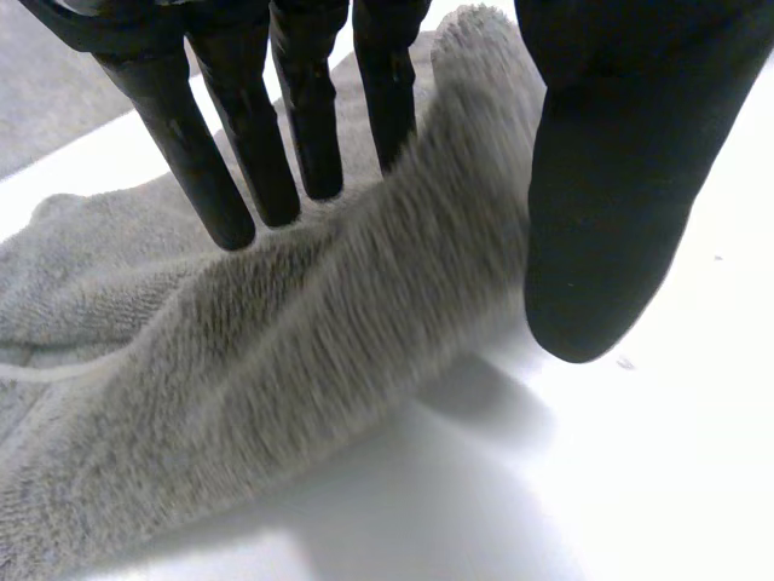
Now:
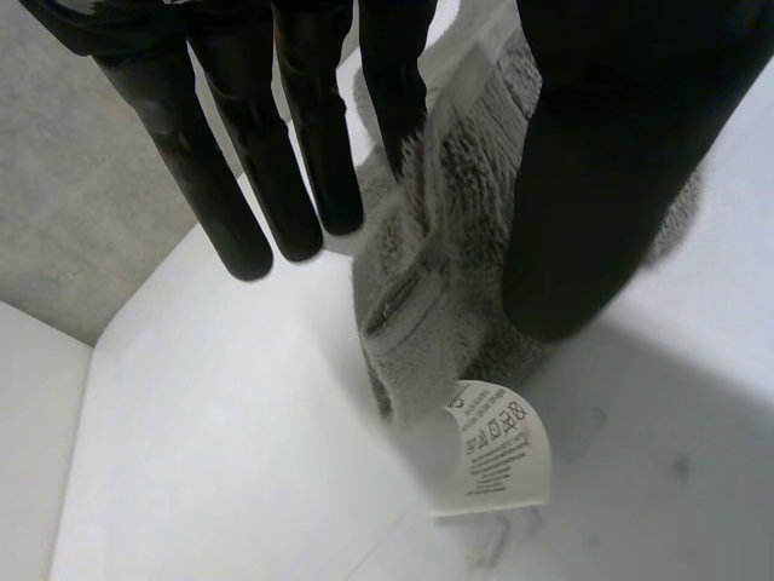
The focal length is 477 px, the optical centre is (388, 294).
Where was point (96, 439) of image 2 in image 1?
out of view
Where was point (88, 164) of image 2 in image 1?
out of view
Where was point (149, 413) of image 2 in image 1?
out of view
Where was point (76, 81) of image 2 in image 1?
out of view
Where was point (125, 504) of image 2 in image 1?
out of view
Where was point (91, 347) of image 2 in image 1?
out of view
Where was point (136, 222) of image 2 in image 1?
out of view
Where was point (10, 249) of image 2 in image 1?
out of view
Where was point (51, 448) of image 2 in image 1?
out of view
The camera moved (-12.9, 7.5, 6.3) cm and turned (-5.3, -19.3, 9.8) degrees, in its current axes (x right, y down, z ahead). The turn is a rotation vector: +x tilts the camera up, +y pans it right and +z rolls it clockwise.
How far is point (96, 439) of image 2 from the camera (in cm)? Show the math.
Same point in image 1: out of view, so can't triangulate
Estimated depth ≈ 40.8 cm
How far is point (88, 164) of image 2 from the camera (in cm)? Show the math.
Same point in image 1: out of view, so can't triangulate
Estimated depth ≈ 54.3 cm
